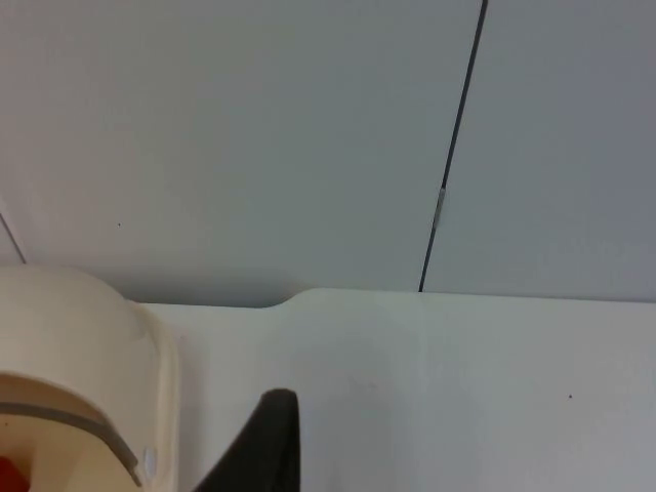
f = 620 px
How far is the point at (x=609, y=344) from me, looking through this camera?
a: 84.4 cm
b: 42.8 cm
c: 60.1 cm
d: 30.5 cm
c
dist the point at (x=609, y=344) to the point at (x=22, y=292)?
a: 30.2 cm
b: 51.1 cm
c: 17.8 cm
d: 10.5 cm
b
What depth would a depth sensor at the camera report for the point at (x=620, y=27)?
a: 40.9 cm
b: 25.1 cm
a
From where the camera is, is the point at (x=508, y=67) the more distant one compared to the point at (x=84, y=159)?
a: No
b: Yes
a
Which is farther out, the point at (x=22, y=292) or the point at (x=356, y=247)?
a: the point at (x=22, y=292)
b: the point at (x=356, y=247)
b
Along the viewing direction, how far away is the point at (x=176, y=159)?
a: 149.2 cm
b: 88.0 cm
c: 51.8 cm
c
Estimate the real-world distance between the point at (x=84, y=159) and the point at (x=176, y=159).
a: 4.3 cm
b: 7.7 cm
b
